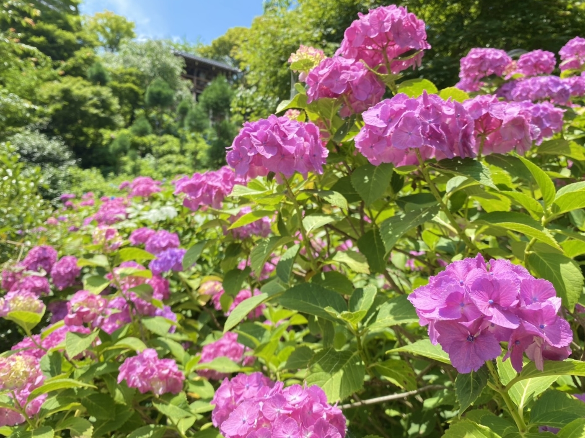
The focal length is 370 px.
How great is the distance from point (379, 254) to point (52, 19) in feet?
102

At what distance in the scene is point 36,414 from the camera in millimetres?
1106

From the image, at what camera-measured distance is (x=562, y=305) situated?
86 centimetres

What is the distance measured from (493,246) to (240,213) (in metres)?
0.99

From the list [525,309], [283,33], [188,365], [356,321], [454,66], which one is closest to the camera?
[525,309]

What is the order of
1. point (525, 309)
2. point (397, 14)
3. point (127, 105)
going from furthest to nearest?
1. point (127, 105)
2. point (397, 14)
3. point (525, 309)

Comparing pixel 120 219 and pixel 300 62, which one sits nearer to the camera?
pixel 300 62

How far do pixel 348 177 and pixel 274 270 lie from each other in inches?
36.0

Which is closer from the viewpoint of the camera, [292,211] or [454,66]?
[292,211]

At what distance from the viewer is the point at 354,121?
114cm

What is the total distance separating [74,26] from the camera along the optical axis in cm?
2492

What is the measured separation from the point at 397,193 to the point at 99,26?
36.2 m

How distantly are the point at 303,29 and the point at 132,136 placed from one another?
11.4 m

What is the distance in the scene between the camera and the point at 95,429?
1199mm

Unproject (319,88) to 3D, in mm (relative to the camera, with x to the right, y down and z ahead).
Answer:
(83, -403, 1123)

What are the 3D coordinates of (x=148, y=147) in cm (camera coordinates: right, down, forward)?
(-685, -343, 1744)

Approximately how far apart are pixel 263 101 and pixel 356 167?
27.8ft

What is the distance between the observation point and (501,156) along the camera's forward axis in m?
1.07

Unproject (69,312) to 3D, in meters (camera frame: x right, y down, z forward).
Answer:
(-0.91, 0.38, 1.50)

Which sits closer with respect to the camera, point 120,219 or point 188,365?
point 188,365

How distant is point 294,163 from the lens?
0.99 metres

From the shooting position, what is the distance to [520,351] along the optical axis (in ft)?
1.80

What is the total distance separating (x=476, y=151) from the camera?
1059mm
